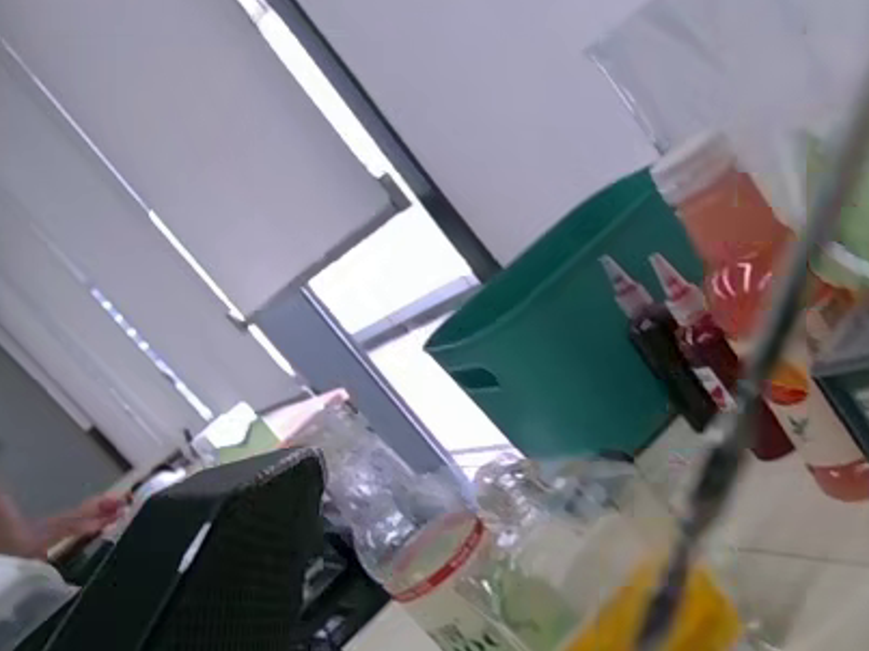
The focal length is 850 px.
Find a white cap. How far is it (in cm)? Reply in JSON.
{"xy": [706, 156], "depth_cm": 39.0}
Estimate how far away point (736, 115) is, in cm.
46.5
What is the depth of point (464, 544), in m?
0.434
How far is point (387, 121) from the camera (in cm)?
136.6
